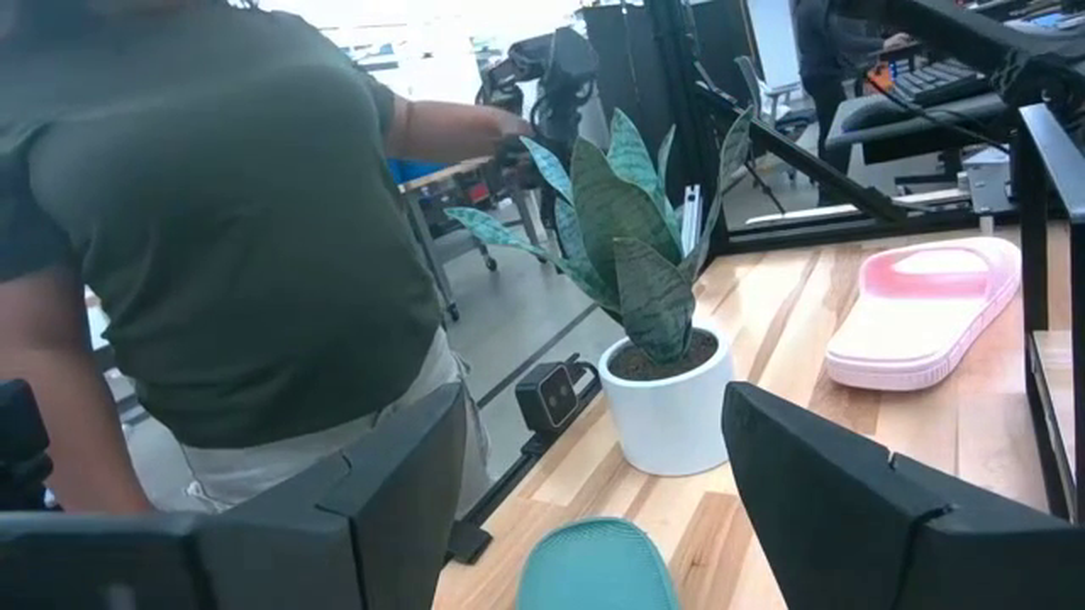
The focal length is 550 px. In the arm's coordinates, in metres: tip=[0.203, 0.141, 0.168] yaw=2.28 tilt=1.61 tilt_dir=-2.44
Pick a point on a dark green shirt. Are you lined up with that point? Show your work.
Dark green shirt: pixel (194, 121)
Spot straight below the gripper: below the image
Gap right in the image ≈ -0.253 m
Gap up in the image ≈ 0.336 m
Image right, in the arm's axes = (cos(yaw), sin(yaw)) = (cos(2.28), sin(2.28)) = (-0.651, 0.759)
Image up, in the arm's axes = (-sin(yaw), cos(yaw)) = (-0.759, -0.651)
Move = gap right × image right + gap up × image up = -0.253 × (-0.651, 0.759) + 0.336 × (-0.759, -0.651) = (-0.090, -0.411) m
Target = tip + move = (0.203, 0.141) + (-0.090, -0.411) = (0.113, -0.270) m
Distance to move = √((-0.090)² + (-0.411)²) = 0.421 m
Lined up (within 0.02 m)? 0.421 ≥ 0.02, so no
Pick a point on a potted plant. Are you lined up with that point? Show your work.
Potted plant: pixel (665, 366)
Spot straight below the gripper: below the image
Gap right in the image ≈ 0.044 m
Gap up in the image ≈ 0.256 m
Image right, in the arm's axes = (cos(yaw), sin(yaw)) = (cos(2.28), sin(2.28)) = (-0.651, 0.759)
Image up, in the arm's axes = (-sin(yaw), cos(yaw)) = (-0.759, -0.651)
Move = gap right × image right + gap up × image up = 0.044 × (-0.651, 0.759) + 0.256 × (-0.759, -0.651) = (-0.223, -0.133) m
Target = tip + move = (0.203, 0.141) + (-0.223, -0.133) = (-0.020, 0.008) m
Distance to move = √((-0.223)² + (-0.133)²) = 0.260 m
Lined up (within 0.02 m)? 0.260 ≥ 0.02, so no
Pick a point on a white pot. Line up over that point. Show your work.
White pot: pixel (668, 409)
Spot straight below the gripper: below the image
Gap right in the image ≈ 0.036 m
Gap up in the image ≈ 0.223 m
Image right, in the arm's axes = (cos(yaw), sin(yaw)) = (cos(2.28), sin(2.28)) = (-0.651, 0.759)
Image up, in the arm's axes = (-sin(yaw), cos(yaw)) = (-0.759, -0.651)
Move = gap right × image right + gap up × image up = 0.036 × (-0.651, 0.759) + 0.223 × (-0.759, -0.651) = (-0.193, -0.118) m
Target = tip + move = (0.203, 0.141) + (-0.193, -0.118) = (0.010, 0.023) m
Distance to move = √((-0.193)² + (-0.118)²) = 0.226 m
Lined up before the move (within 0.02 m)? 0.226 ≥ 0.02, so no
